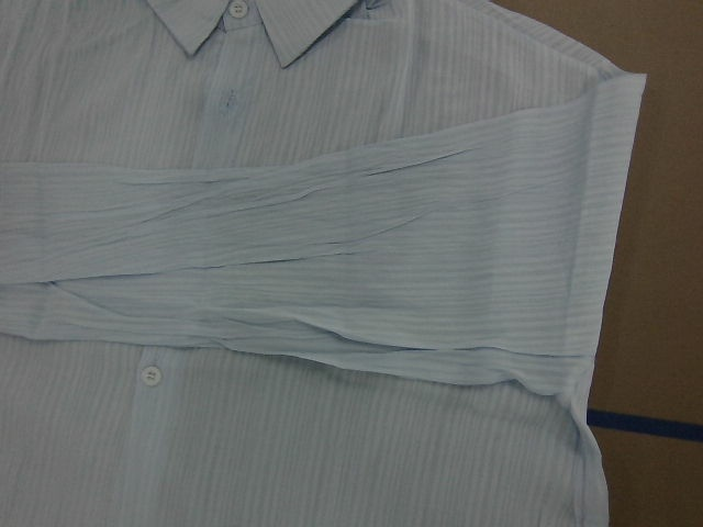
Question: What's the distance from my viewpoint to the point at x=526, y=282?
[A] 21.9 in [B] 12.2 in
Answer: B

Question: How far away does the point at x=57, y=212 sit from the point where this was shot?
[A] 8.2 in [B] 13.5 in
Answer: B

Question: Could you tell me how far apart the point at x=57, y=212 and the point at x=617, y=93 really are?
[A] 23.7 in [B] 8.9 in [C] 38.6 in [D] 14.5 in
Answer: D

Question: Say the depth of the point at x=76, y=395.
[A] 12.8 in [B] 7.0 in
Answer: A

Question: Where along the depth axis is the point at x=222, y=133, counting from the camera?
[A] 7.8 in [B] 13.5 in [C] 4.5 in
Answer: B

Question: the depth at the point at x=617, y=93?
[A] 5.3 in [B] 12.1 in [C] 8.0 in
Answer: B

Question: What depth does the camera see the point at x=435, y=65 at?
[A] 13.2 in [B] 9.2 in
Answer: A

Question: Give me the depth of the point at x=447, y=158.
[A] 6.5 in [B] 3.3 in [C] 12.9 in
Answer: C

